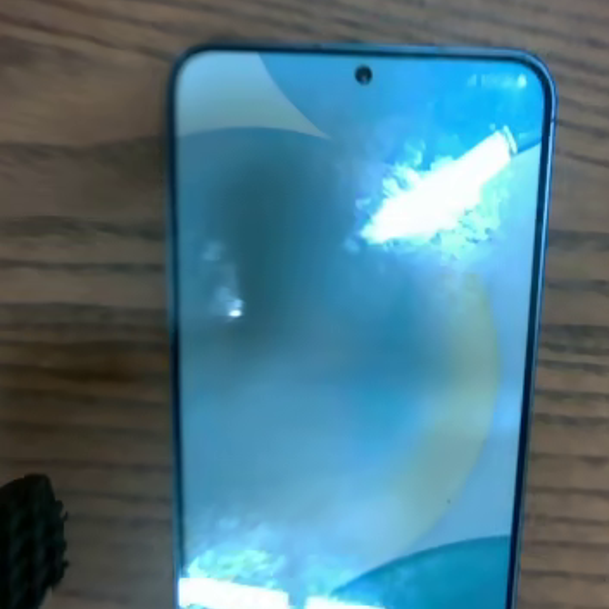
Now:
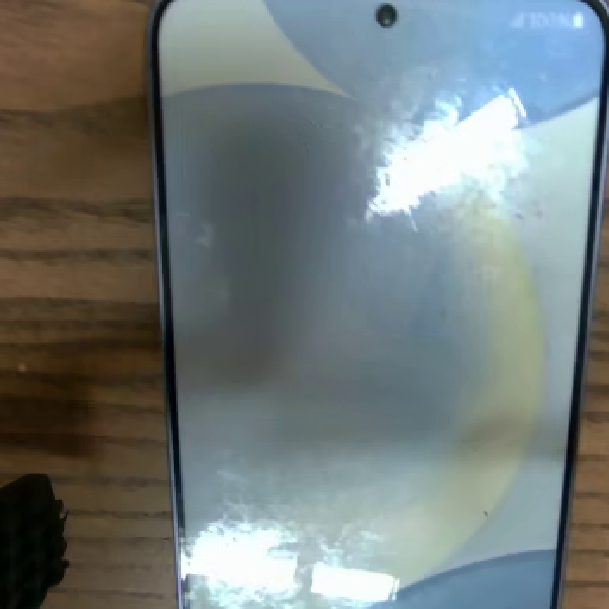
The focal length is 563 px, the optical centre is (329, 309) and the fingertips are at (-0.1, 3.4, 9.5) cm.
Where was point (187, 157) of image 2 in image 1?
[196, 187]
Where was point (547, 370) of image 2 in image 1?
[500, 375]
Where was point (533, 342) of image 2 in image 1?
[488, 350]
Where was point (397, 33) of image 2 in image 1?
[372, 89]
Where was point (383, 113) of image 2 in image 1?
[361, 154]
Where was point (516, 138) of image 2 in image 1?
[472, 177]
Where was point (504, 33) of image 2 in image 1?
[460, 90]
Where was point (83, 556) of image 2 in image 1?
[93, 535]
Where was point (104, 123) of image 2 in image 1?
[126, 157]
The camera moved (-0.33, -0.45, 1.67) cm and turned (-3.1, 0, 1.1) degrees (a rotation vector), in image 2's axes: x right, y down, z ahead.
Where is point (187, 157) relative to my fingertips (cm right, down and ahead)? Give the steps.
In image 1: (196, 187)
Lens distortion: small
Corrected for the turn = (196, 187) rotated by (3.1, 0, -1.1) degrees = (192, 157)
Shift in x = 192 - 187 = 5 px, too small to triangulate
Depth by eye ~ 9.3 cm
Right of the camera = (x - centre x) * depth / focal length = (187 - 329) * 9.3 / 563 = -2.3 cm
Down from the camera = (y - centre y) * depth / focal length = (157 - 309) * 9.3 / 563 = -2.5 cm
Offset = (right, down, depth) - fingertips = (-2.3, -2.5, 9.3) - (-0.1, 3.4, 9.5) = (-2.2, -5.9, -0.2) cm
Between the fingers? no
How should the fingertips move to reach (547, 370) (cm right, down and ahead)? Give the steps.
In image 1: (500, 375)
Lens distortion: small
Corrected for the turn = (500, 375) rotated by (3.1, 0, -1.1) degrees = (500, 341)
Shift in x = 500 - 547 = -47 px
Pixels from centre = 500 - 329 = 171 px
Depth = (focal length * move right - pixels from centre * move ahead) / shift = (563 * (-0.33) - 171 * 1.67) / (-47) = (-185.79 - 285.57) / (-47) = -471.36 / (-47) = 10.0 cm
Right of the camera = (x - centre x) * depth / focal length = (547 - 329) * 10.0 / 563 = 3.9 cm
Down from the camera = (y - centre y) * depth / focal length = (370 - 309) * 10.0 / 563 = 1.1 cm
Offset = (right, down, depth) - fingertips = (3.9, 1.1, 10.0) - (-0.1, 3.4, 9.5) = (4.0, -2.3, 0.5) cm
Between the fingers? no
